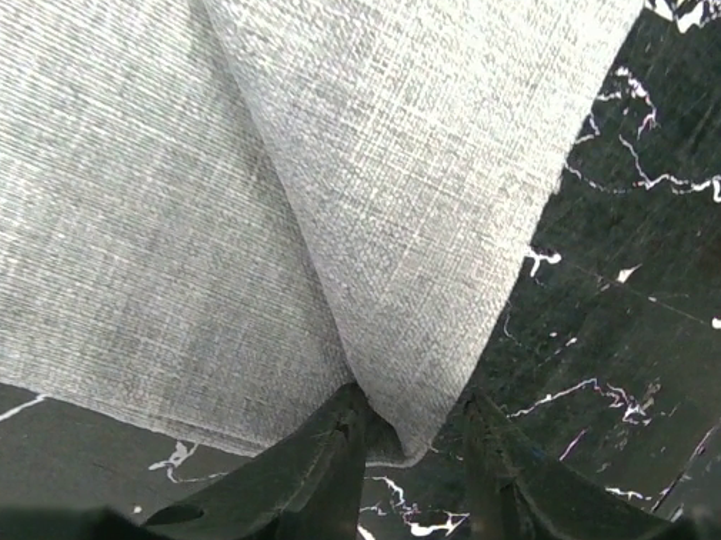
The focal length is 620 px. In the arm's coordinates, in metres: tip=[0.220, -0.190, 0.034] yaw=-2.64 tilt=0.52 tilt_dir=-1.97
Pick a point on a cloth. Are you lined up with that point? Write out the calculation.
Cloth: at (190, 183)
Spot straight below the gripper: (411, 397)
Offset right in the image ≈ -0.040 m
Offset up in the image ≈ 0.055 m
Image right, in the arm's axes = (cos(yaw), sin(yaw)) = (cos(-2.64), sin(-2.64)) = (-0.877, -0.481)
Image up, in the arm's axes = (-sin(yaw), cos(yaw)) = (0.481, -0.877)
Move = offset right · image right + offset up · image up = -0.040 · (-0.877, -0.481) + 0.055 · (0.481, -0.877) = (0.062, -0.029) m
New position = tip + move = (0.220, -0.190) + (0.062, -0.029) = (0.282, -0.219) m
Length of the move = √(0.062² + (-0.029)²) = 0.068 m
Lined up (within 0.02 m)? 0.068 ≥ 0.02, so no
